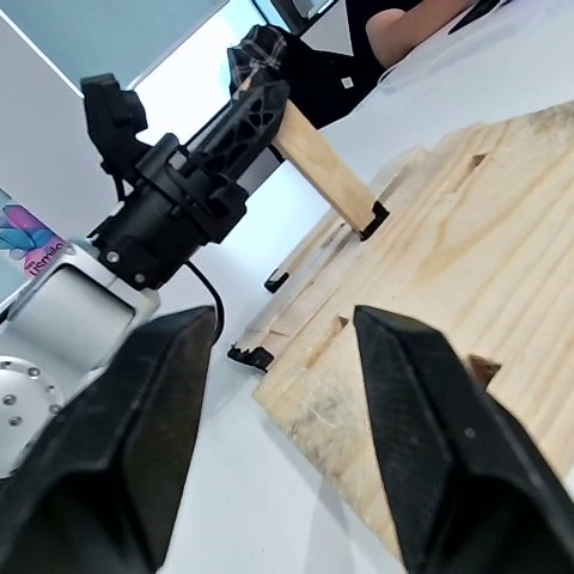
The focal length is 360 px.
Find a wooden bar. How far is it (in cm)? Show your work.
Pixel: (322, 162)
Edge pixels: (311, 185), (340, 158)
Size in pixels = √((340 − 311)² + (185 − 158)²) = 40 px
True size ≈ 2.7 cm
Depth = focal length × true size ÷ size in pixels = 360 × 2.7 ÷ 40 = 24.3 cm
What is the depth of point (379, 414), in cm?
8.5
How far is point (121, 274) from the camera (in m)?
0.201
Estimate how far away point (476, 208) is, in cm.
19.2
